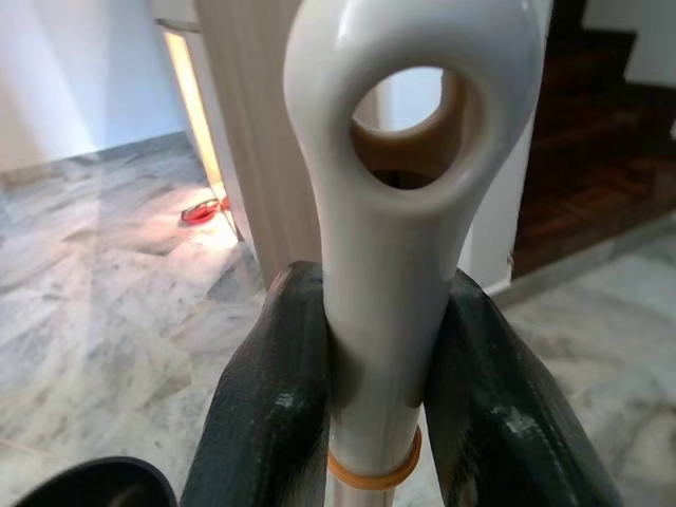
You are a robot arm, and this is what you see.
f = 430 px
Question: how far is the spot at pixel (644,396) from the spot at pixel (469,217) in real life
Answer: Around 1.112m

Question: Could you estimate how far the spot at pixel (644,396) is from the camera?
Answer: Around 0.925m

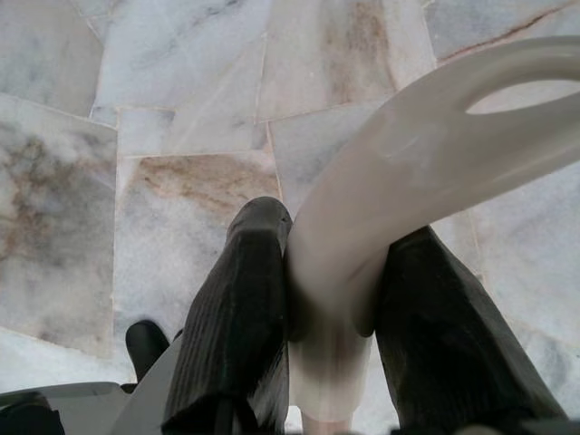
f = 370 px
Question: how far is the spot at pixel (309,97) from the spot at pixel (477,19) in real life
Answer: Around 0.337m

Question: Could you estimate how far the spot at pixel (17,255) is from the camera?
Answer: Around 0.725m

